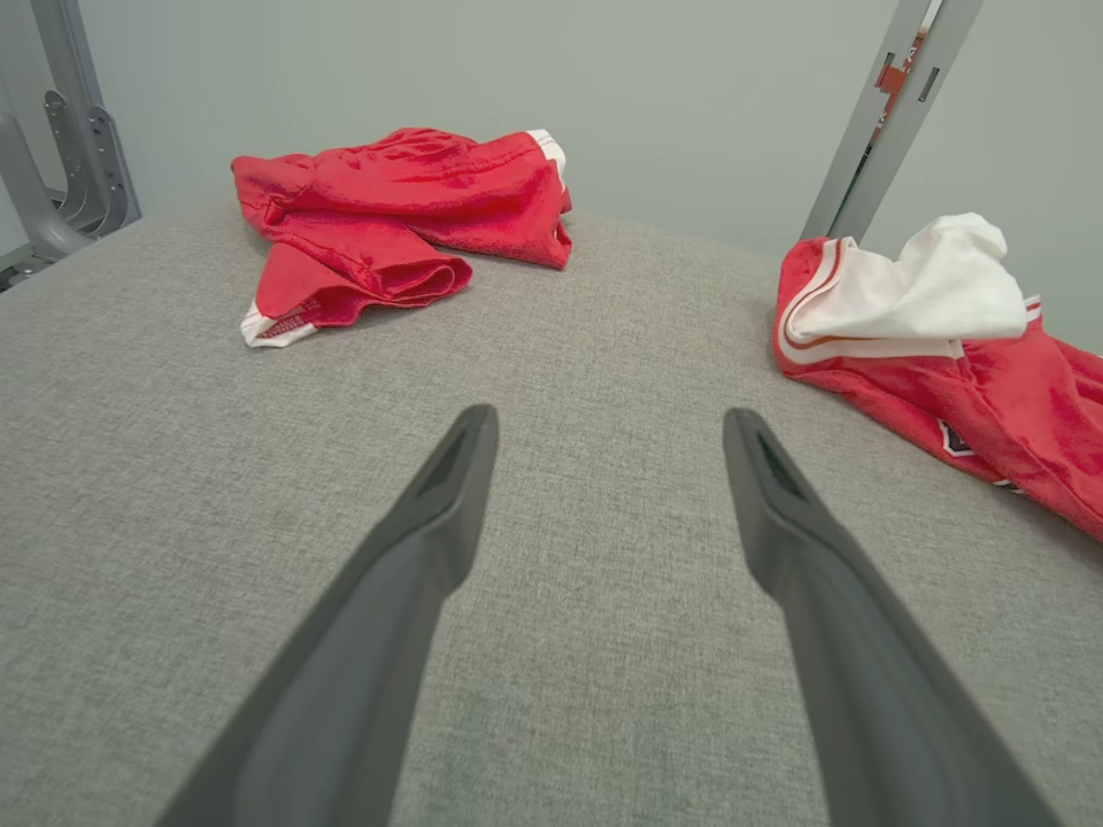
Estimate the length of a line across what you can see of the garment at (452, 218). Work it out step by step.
True span ≈ 16.4 cm
Edge pixels: (270, 250), (568, 199)
Apparent span = √((568 − 270)² + (250 − 199)²) = 302 px
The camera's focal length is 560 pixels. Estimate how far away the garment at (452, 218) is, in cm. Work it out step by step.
Depth = focal length × true span ÷ apparent span = 560 × 16.4 ÷ 302 = 30.4 cm
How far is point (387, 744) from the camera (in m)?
0.063
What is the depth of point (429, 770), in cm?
14.1
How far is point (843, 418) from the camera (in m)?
0.266
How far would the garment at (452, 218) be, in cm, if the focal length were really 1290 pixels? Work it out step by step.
Depth = focal length × true span ÷ apparent span = 1290 × 16.4 ÷ 302 = 70.1 cm
